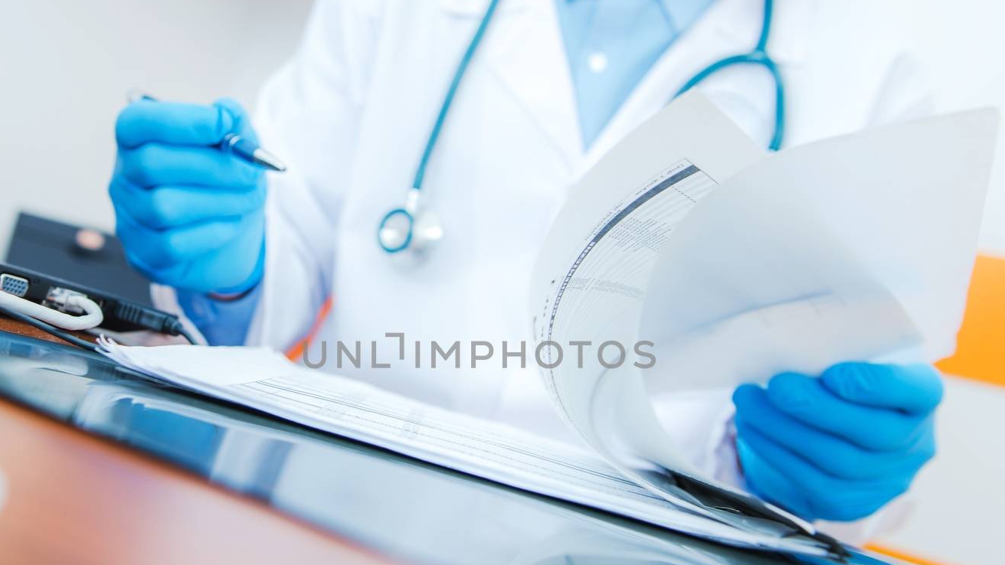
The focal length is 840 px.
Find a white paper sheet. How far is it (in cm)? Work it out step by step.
Location: (427, 435)
Edge pixels: (108, 343), (823, 553)
Size in pixels = sqrt((823 - 108)**2 + (553 - 343)**2) = 745 px
Real size ~ 30.2 cm
Depth = focal length * real size / size in pixels = 840 * 30.2 / 745 = 34.1 cm
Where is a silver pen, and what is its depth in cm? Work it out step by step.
Location: (233, 143)
Edge pixels: (129, 93), (286, 168)
Size in pixels = sqrt((286 - 129)**2 + (168 - 93)**2) = 174 px
Real size ~ 10.8 cm
Depth = focal length * real size / size in pixels = 840 * 10.8 / 174 = 52.1 cm
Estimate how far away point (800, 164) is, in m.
0.319
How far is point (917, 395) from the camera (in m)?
0.468
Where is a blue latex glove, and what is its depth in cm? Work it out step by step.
Location: (837, 435)
Edge pixels: (741, 458), (933, 416)
Size in pixels = sqrt((933 - 741)**2 + (458 - 416)**2) = 197 px
Real size ~ 11.6 cm
Depth = focal length * real size / size in pixels = 840 * 11.6 / 197 = 49.5 cm
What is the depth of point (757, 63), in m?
0.740
